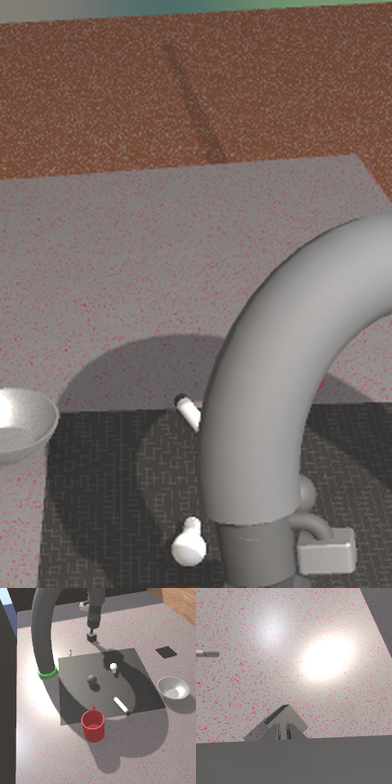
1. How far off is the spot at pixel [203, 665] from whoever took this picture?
17 cm from the camera.
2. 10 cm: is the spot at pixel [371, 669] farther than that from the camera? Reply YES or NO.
YES.
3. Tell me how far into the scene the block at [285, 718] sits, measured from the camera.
16 cm from the camera.
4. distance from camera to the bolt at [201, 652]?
About 16 cm from the camera.
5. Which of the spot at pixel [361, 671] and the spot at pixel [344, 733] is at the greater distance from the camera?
It would be the spot at pixel [361, 671].
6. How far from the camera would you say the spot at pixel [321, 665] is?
The depth is 23 cm.
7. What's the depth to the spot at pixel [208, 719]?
Close to 16 cm.
